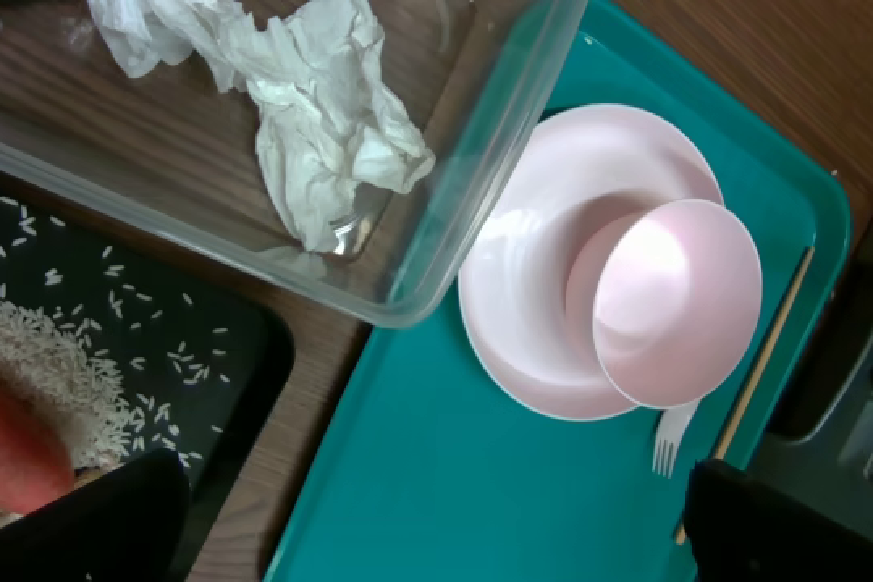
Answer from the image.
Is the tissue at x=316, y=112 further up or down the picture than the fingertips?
The tissue at x=316, y=112 is further up in the picture.

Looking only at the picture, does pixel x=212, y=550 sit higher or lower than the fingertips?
In the picture, pixel x=212, y=550 appears lower than the fingertips.

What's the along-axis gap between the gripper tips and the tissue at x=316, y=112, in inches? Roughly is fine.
In the gripper's forward direction, the gap from the tips to the tissue at x=316, y=112 measures 8 inches.

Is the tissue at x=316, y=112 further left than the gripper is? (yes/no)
Yes

